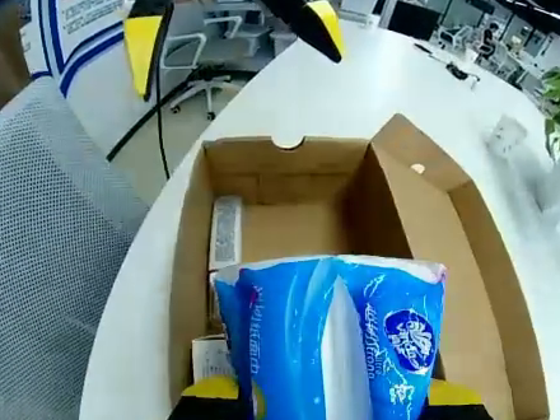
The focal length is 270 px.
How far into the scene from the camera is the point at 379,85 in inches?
21.10

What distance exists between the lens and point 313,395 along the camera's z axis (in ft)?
0.205

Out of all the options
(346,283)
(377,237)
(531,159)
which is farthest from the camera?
(531,159)

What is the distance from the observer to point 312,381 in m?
0.065

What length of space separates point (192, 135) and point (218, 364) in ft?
5.647

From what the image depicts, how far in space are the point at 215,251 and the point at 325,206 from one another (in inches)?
5.11

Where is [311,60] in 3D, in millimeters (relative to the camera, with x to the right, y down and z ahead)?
(59, -379, 600)

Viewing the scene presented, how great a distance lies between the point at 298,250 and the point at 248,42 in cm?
211.8

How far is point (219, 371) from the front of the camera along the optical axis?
0.134 metres

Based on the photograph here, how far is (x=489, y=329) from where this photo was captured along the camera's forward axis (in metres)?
0.176

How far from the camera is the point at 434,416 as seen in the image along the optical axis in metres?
0.054

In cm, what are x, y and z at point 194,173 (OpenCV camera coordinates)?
(-6.9, -3.0, 20.7)

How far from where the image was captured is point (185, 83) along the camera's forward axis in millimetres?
1949

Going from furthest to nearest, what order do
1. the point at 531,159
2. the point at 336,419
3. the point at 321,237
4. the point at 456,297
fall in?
the point at 531,159, the point at 321,237, the point at 456,297, the point at 336,419

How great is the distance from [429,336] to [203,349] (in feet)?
0.423

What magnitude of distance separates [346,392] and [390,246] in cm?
14.9

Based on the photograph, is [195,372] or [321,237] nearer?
[195,372]

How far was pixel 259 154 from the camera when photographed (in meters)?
0.241

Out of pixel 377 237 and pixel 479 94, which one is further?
pixel 479 94

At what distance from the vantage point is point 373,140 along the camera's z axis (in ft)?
0.769

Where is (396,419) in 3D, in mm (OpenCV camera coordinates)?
(32, 61, 55)

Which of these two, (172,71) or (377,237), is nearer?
(377,237)

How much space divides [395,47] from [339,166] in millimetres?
890
